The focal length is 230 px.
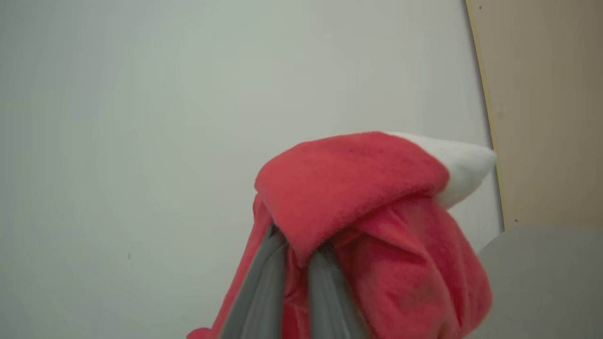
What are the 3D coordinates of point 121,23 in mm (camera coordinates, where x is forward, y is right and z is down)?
(438, -357, -326)

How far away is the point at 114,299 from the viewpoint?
17.01 inches

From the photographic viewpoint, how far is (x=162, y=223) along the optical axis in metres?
0.465

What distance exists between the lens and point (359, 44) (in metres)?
0.634

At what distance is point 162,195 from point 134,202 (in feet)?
0.165

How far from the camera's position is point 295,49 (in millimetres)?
571

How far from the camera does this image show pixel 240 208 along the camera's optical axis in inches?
20.50

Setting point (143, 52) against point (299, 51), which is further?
point (299, 51)

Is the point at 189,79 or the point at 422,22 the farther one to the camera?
the point at 422,22

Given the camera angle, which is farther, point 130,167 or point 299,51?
point 299,51

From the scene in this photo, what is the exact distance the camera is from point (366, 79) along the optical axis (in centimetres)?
64.1

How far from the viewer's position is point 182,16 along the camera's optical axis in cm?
48.0

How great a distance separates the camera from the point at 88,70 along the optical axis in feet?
1.377

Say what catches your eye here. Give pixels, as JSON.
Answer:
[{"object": "red garment", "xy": [358, 183]}]

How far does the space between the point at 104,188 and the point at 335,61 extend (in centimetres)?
60.3

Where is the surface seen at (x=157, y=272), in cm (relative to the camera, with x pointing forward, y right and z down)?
(46.1, -29.0, 17.5)

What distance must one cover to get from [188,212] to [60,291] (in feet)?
0.873

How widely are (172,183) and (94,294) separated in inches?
10.02
